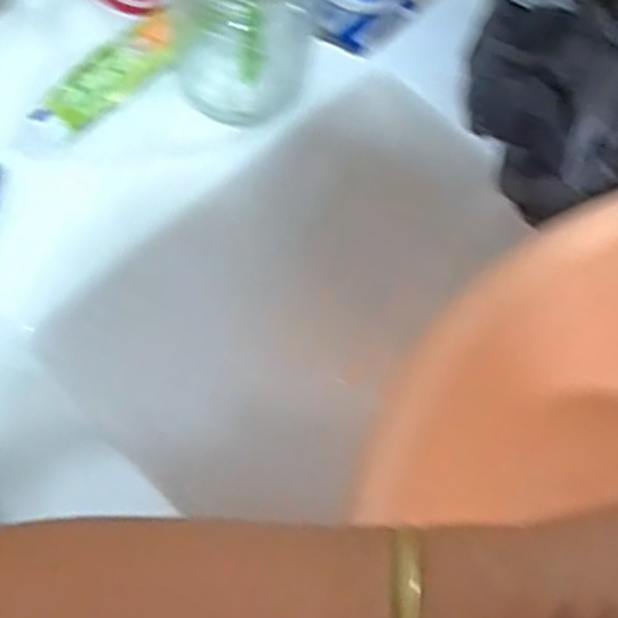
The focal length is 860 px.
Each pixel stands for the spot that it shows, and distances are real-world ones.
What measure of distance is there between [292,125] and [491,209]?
13.1 cm

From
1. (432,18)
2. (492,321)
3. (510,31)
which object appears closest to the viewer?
(492,321)

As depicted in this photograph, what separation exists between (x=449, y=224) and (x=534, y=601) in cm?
30.8

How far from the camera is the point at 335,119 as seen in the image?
0.53m

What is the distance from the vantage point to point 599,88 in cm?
46.8

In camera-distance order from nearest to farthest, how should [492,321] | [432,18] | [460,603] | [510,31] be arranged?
[460,603], [492,321], [510,31], [432,18]

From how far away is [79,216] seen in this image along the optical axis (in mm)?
482

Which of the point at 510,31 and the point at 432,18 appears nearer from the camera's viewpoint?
the point at 510,31

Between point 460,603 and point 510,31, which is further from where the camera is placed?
point 510,31

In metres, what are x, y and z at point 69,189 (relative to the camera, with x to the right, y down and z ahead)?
(-0.139, -0.069, 0.487)

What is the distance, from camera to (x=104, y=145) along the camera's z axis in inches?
19.61

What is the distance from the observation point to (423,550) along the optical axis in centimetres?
26.0

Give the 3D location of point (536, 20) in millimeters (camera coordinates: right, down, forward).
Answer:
(130, -167, 499)

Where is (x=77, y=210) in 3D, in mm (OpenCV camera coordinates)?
(-133, -56, 483)

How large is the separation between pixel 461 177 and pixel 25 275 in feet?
0.87

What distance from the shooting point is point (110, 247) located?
1.575 feet

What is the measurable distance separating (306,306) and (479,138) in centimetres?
14.8

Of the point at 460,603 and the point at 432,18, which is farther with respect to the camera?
the point at 432,18

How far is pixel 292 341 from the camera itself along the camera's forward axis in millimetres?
522

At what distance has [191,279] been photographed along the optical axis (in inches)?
19.75

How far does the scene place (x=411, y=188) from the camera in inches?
20.97

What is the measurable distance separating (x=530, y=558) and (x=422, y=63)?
0.37 meters
